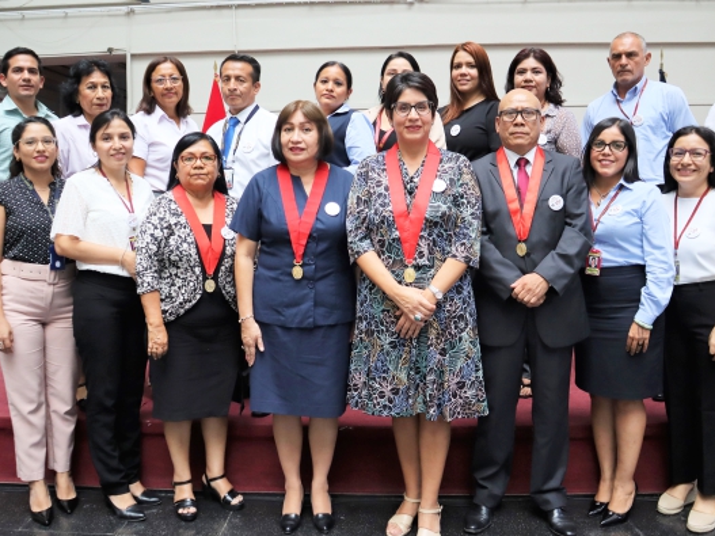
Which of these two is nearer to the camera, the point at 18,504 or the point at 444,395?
the point at 444,395

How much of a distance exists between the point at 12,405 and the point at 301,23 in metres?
5.11

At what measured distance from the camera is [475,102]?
121 inches

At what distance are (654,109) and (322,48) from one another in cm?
417

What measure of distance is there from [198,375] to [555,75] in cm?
220

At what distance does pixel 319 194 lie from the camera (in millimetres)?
2470

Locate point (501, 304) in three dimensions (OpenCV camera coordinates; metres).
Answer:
(0.55, 0.14, 2.47)

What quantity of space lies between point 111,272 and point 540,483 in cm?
192

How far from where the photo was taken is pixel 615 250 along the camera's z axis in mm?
2522

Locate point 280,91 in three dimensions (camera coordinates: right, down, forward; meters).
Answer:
(-0.81, -1.85, 6.80)

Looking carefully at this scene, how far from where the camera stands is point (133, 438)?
2.86 metres

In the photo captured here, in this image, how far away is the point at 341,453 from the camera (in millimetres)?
2962

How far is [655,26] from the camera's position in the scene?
647cm

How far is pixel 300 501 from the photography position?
8.76ft

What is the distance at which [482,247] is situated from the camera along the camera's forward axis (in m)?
2.44

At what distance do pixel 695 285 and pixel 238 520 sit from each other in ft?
6.88

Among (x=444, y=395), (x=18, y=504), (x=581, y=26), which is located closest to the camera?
(x=444, y=395)

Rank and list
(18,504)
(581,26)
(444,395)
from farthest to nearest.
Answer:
(581,26)
(18,504)
(444,395)

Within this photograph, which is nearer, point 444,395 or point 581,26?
point 444,395

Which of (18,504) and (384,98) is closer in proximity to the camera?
(384,98)

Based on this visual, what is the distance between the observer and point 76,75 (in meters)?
3.29

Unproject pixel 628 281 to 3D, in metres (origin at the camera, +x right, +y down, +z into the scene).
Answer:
(1.06, 0.05, 2.52)

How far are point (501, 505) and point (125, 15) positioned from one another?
6.31m
